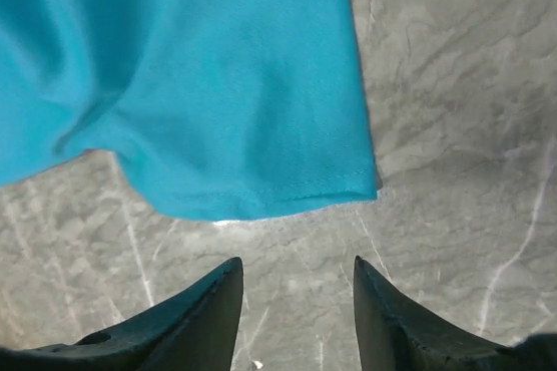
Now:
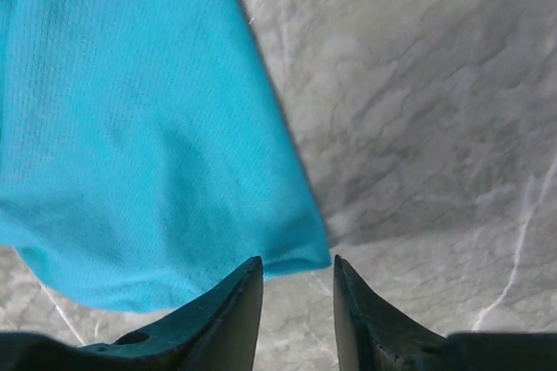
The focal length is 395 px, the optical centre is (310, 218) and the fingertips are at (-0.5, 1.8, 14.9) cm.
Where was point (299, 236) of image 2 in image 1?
[354, 172]
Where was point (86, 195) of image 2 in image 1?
[190, 113]
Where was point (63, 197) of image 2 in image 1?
[172, 113]
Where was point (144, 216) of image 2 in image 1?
[233, 135]
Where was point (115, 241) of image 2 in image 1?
[205, 153]
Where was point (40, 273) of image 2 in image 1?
[133, 179]
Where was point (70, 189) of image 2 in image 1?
[179, 107]
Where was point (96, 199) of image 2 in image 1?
[197, 117]
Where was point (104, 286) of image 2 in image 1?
[185, 192]
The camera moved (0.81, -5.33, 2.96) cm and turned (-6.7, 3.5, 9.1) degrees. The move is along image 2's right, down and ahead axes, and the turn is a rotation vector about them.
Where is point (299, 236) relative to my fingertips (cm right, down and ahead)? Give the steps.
In image 1: (354, 172)
Lens distortion: small
With the camera's turn undone = (354, 172) rotated by (6.7, -3.5, -9.1) degrees = (319, 120)
Shift in y = 120 - 236 = -116 px
Pixels from centre = 120 - 218 = -98 px
Depth = (focal length × move down - pixels from centre × move ahead) / shift = (395 × (-5.33) - (-98) × 2.96) / (-116) = (-2105.35 - (-290.08)) / (-116) = -1815.27 / (-116) = 15.6 cm
Right of the camera = (x - centre x) × depth / focal length = (299 - 310) × 15.6 / 395 = -0.4 cm
Down from the camera = (y - centre y) × depth / focal length = (236 - 218) × 15.6 / 395 = 0.7 cm
Offset = (right, down, depth) - fingertips = (-0.4, 0.7, 15.6) - (-0.5, 1.8, 14.9) = (0.1, -1.1, 0.7) cm
Between the fingers? maybe
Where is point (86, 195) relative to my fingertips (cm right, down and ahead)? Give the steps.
In image 1: (190, 113)
Lens distortion: small
With the camera's turn undone = (190, 113) rotated by (6.7, -3.5, -9.1) degrees = (138, 83)
Shift in y = 83 - 195 = -112 px
Pixels from centre = 83 - 218 = -135 px
Depth = (focal length × move down - pixels from centre × move ahead) / shift = (395 × (-5.33) - (-135) × 2.96) / (-112) = (-2105.35 - (-399.6)) / (-112) = -1705.75 / (-112) = 15.2 cm
Right of the camera = (x - centre x) × depth / focal length = (86 - 310) × 15.2 / 395 = -8.6 cm
Down from the camera = (y - centre y) × depth / focal length = (195 - 218) × 15.2 / 395 = -0.9 cm
Offset = (right, down, depth) - fingertips = (-8.6, -0.9, 15.2) - (-0.5, 1.8, 14.9) = (-8.1, -2.7, 0.3) cm
Between the fingers? no
